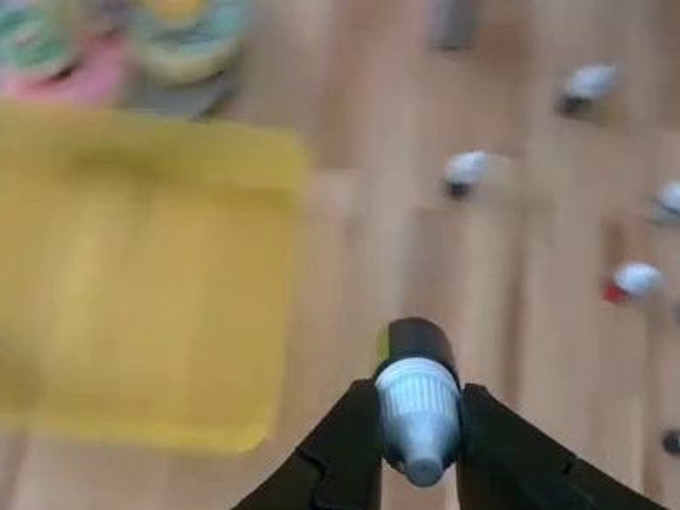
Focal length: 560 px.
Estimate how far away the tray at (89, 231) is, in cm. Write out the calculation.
Real size ≈ 19.4 cm
Edge pixels: (38, 428), (72, 109)
Size in pixels = √((72 − 38)² + (428 − 109)²) = 321 px
Distance from the camera = focal length × real size ÷ size in pixels = 560 × 19.4 ÷ 321 = 33.8 cm
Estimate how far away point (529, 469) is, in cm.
7.2
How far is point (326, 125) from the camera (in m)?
0.403
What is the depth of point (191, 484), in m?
0.346
